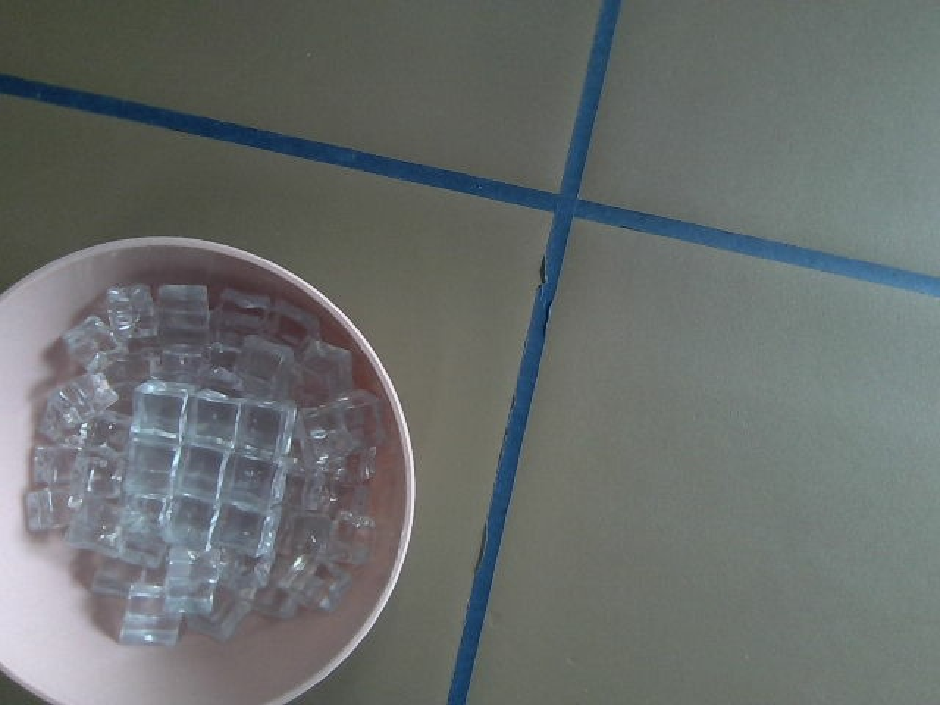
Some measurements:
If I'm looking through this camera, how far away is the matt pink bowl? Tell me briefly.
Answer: 29.9 cm or so.
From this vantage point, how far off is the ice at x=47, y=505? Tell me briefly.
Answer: 32.3 cm from the camera.
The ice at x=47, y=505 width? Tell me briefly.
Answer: Just about 2.0 cm.
